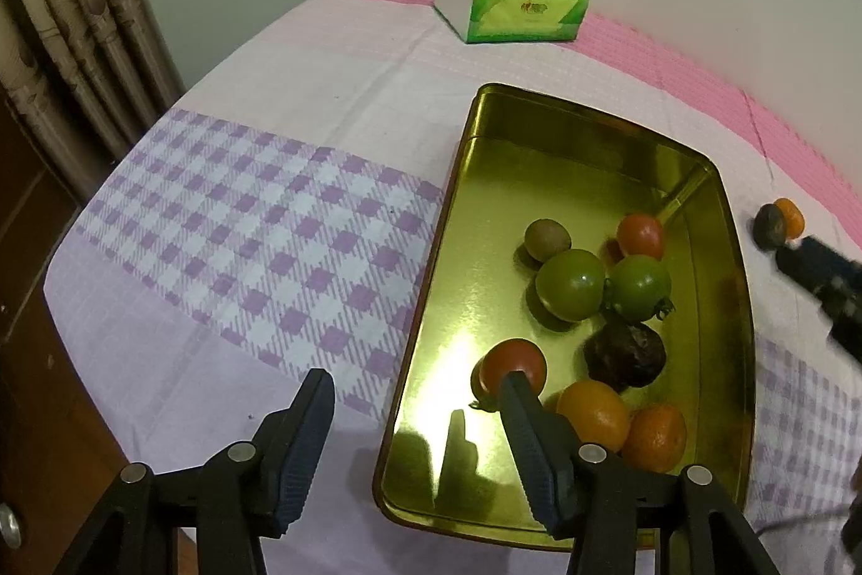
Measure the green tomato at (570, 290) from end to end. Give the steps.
Real size ≈ 3.5 cm
Endpoints: (570, 249), (570, 321)
Size in the image = 321 − 249 = 72 px
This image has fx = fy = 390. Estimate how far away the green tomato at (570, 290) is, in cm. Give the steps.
Distance = focal length × real size ÷ size in the image = 390 × 3.5 ÷ 72 = 19.0 cm
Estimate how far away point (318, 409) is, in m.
0.10
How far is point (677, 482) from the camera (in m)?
0.06
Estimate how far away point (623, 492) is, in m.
0.06
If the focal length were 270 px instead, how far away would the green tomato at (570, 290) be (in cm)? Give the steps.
Distance = focal length × real size ÷ size in the image = 270 × 3.5 ÷ 72 = 13.1 cm
